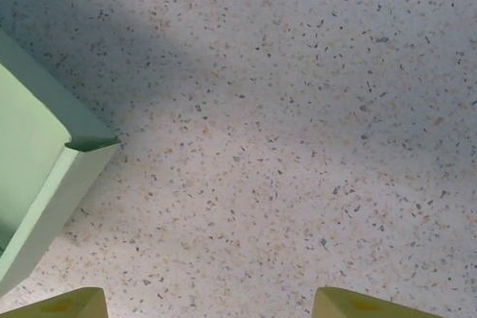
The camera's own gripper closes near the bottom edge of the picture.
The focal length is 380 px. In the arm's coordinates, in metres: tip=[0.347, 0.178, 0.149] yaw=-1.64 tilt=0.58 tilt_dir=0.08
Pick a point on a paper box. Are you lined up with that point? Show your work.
Paper box: pixel (1, 152)
Where the gripper would land: (231, 249)
Error right in the picture ≈ -0.132 m
Error up in the picture ≈ 0.059 m
Picture right, in the arm's axes = (cos(yaw), sin(yaw)) = (cos(-1.64), sin(-1.64)) = (-0.069, -0.998)
Picture up, in the arm's axes = (-sin(yaw), cos(yaw)) = (0.998, -0.069)
Move = error right * picture right + error up * picture up = -0.132 * (-0.069, -0.998) + 0.059 * (0.998, -0.069) = (0.068, 0.128) m
Target = tip + move = (0.347, 0.178) + (0.068, 0.128) = (0.415, 0.306) m
Distance to move = sqrt(0.068^2 + 0.128^2) = 0.145 m
Lined up (within 0.02 m)? 0.145 >= 0.02, so no
